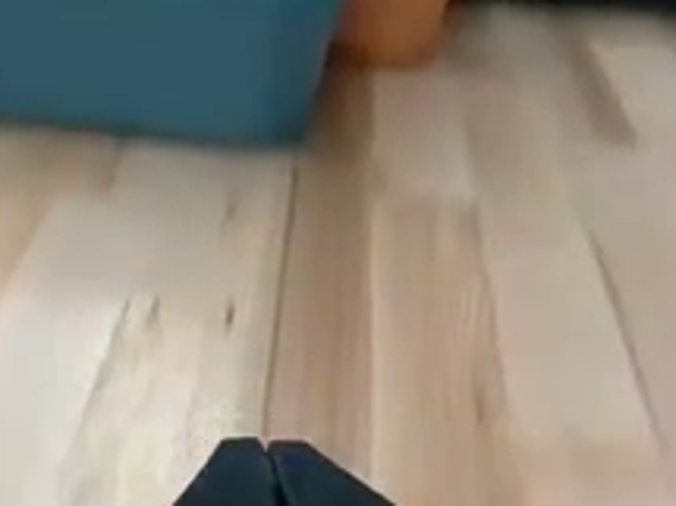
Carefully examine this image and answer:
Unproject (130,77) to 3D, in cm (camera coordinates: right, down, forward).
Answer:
(-9.3, -7.8, 44.7)

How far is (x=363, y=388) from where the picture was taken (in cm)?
33.4

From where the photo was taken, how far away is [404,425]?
12.57 inches

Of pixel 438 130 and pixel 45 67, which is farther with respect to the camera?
pixel 438 130

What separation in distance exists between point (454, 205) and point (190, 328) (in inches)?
5.99

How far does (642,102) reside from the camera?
58.5cm

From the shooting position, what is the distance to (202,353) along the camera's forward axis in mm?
337

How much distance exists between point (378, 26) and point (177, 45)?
6.44 inches

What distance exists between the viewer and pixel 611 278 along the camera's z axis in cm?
41.7

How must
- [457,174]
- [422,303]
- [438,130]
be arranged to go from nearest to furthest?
1. [422,303]
2. [457,174]
3. [438,130]

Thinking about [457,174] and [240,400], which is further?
[457,174]

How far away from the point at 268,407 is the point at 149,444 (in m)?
0.042

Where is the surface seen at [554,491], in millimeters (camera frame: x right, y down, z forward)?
(61, 69, 304)

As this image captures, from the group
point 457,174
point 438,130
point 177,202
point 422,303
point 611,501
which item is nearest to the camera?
point 611,501

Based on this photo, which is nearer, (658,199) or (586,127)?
(658,199)

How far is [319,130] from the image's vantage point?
1.657ft

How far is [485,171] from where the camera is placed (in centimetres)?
48.7

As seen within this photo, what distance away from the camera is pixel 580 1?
2.370 ft

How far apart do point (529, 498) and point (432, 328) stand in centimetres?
8.5

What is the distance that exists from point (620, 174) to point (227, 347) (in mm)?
238

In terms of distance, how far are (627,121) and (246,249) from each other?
9.92 inches

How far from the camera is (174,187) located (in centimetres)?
43.8

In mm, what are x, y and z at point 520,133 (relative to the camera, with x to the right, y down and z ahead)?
(87, -58, 528)
